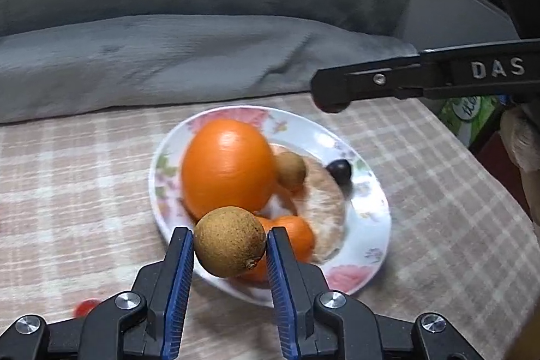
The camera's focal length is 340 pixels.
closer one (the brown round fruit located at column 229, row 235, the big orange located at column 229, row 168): The brown round fruit
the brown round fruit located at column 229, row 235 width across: 2.5 cm
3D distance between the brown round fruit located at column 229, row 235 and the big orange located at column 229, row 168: 8.6 cm
